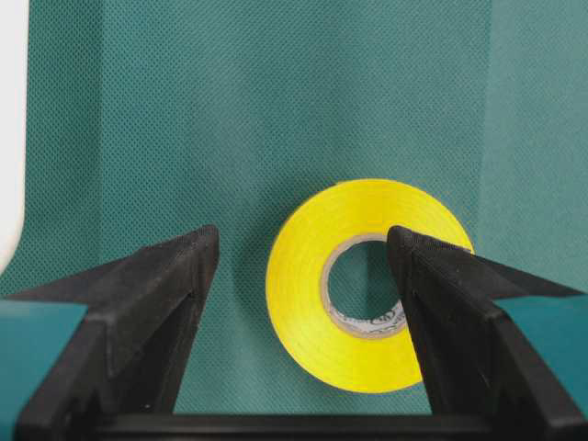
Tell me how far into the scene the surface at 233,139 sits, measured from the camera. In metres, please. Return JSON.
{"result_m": 0.218}
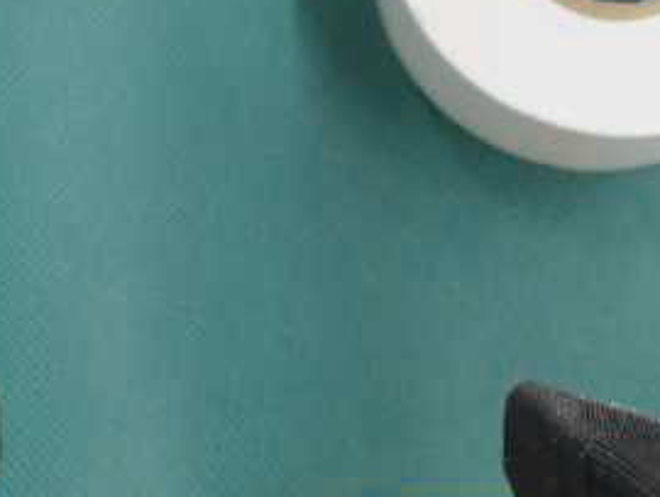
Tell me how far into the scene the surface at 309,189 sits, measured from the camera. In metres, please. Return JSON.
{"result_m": 0.265}
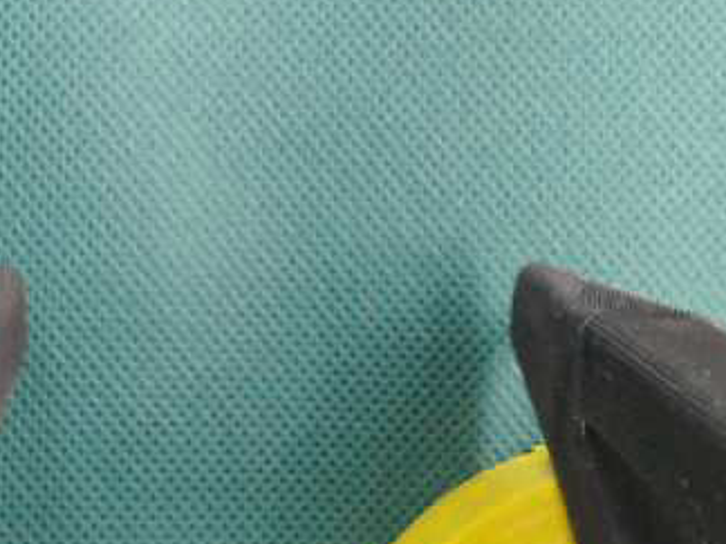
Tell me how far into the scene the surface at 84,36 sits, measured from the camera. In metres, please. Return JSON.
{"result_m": 0.167}
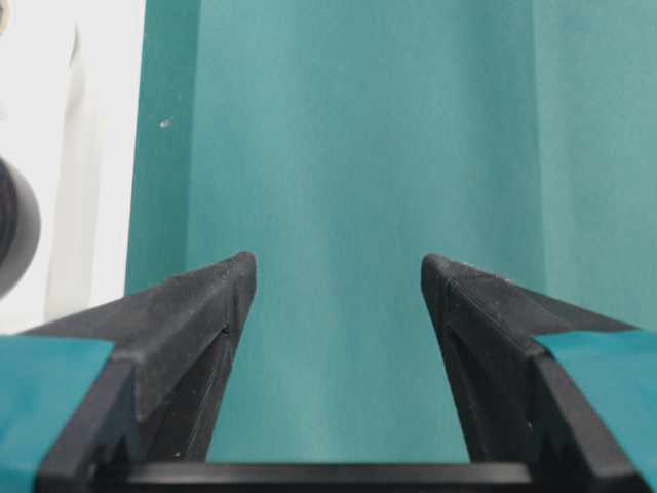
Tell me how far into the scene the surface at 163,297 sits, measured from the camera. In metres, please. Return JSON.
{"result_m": 0.107}
